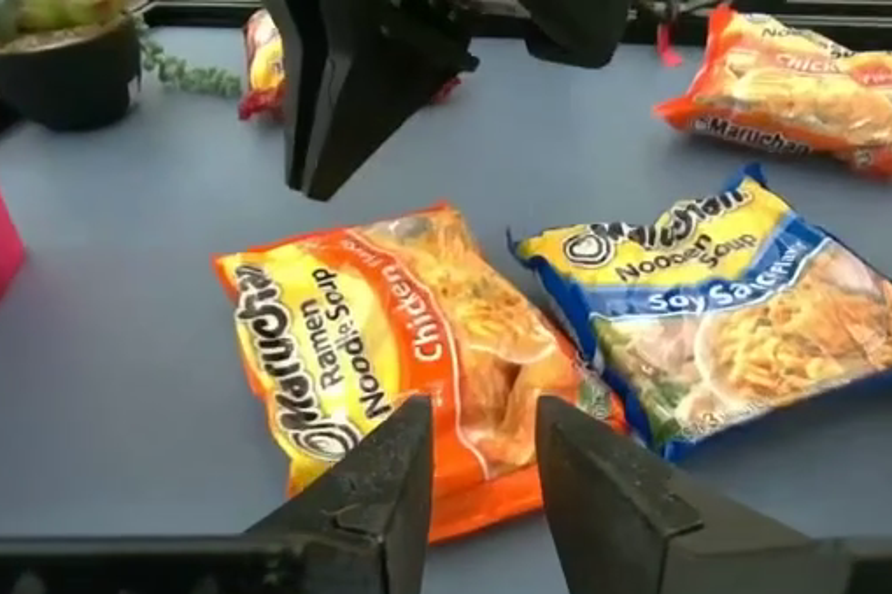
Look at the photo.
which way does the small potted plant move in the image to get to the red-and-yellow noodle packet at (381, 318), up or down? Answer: down
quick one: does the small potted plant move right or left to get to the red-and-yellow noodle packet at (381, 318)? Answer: right
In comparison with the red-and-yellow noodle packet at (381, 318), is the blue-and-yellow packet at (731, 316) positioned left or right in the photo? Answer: right
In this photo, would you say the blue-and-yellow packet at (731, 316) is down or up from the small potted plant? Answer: down
